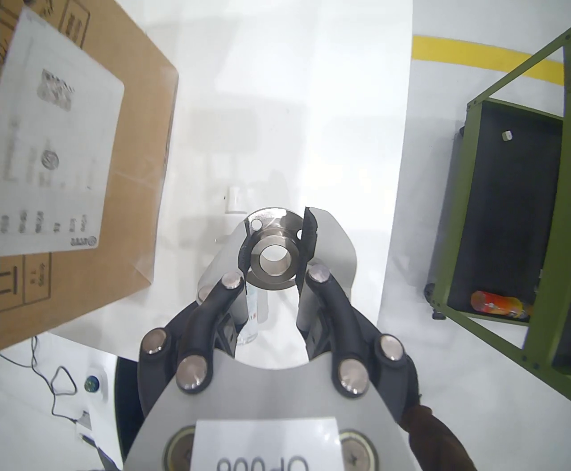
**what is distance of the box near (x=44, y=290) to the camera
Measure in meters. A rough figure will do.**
Estimated at 0.13 meters.

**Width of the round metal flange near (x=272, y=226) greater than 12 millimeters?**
Yes.

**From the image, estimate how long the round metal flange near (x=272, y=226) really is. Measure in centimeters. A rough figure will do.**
5 centimeters.

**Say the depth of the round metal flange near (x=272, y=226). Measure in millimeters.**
It's roughly 123 millimeters from the lens.

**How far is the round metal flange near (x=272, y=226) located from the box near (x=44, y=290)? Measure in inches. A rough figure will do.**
About 6 inches apart.

